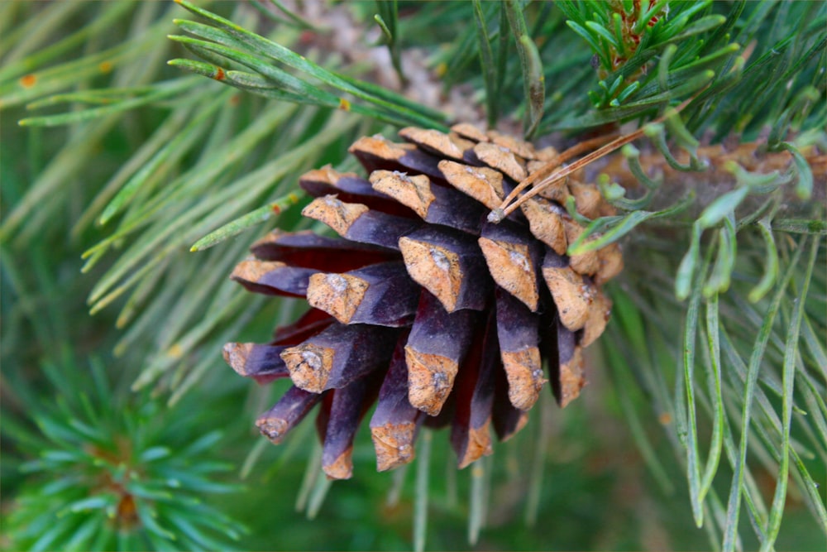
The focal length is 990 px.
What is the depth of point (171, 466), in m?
0.172
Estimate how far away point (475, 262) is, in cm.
13.0
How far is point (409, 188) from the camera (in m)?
0.127
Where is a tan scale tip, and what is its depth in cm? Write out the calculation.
Location: (433, 270)
Edges: (403, 237), (458, 298)
Apparent size = √((458 − 403)² + (298 − 237)²) = 82 px
Real size ≈ 1.0 cm
Depth = focal length × real size / apparent size = 990 × 1.0 / 82 = 12.1 cm
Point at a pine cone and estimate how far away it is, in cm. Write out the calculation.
Location: (429, 296)
Edges: (257, 422), (601, 200)
Apparent size = √((601 − 257)² + (422 − 200)²) = 409 px
Real size ≈ 5.4 cm
Depth = focal length × real size / apparent size = 990 × 5.4 / 409 = 13.1 cm
